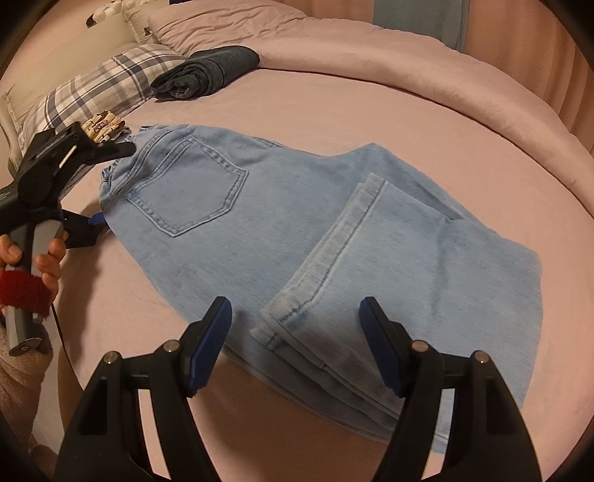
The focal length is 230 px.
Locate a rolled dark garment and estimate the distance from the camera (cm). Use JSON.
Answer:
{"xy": [212, 71], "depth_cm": 34.0}

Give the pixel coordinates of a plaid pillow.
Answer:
(93, 89)

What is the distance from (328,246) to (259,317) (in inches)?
2.64

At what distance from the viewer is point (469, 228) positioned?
156 millimetres

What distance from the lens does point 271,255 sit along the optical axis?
0.516 feet

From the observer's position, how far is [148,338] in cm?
12.7

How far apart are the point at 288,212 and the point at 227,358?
0.115 meters

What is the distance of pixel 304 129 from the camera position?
0.864 ft

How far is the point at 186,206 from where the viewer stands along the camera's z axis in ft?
0.603

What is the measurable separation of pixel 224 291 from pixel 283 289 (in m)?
0.040

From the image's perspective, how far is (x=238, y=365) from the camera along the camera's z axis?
4.76 inches

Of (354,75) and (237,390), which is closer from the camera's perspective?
(237,390)

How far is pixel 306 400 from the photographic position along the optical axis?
0.108 metres

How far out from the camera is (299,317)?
0.129 metres

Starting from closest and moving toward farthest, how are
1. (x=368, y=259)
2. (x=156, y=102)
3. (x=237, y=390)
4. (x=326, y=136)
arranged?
1. (x=237, y=390)
2. (x=368, y=259)
3. (x=326, y=136)
4. (x=156, y=102)

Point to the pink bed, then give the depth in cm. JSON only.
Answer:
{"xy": [334, 111], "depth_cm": 29.1}

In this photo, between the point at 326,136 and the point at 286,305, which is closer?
the point at 286,305

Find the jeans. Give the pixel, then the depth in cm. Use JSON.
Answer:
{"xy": [282, 230], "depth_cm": 16.8}

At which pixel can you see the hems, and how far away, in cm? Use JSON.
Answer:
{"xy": [323, 267], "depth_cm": 15.0}

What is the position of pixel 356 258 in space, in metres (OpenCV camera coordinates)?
(0.041, 0.011, 0.153)

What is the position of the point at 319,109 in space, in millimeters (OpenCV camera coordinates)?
(33, -198, 297)

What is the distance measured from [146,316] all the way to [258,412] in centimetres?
10.4
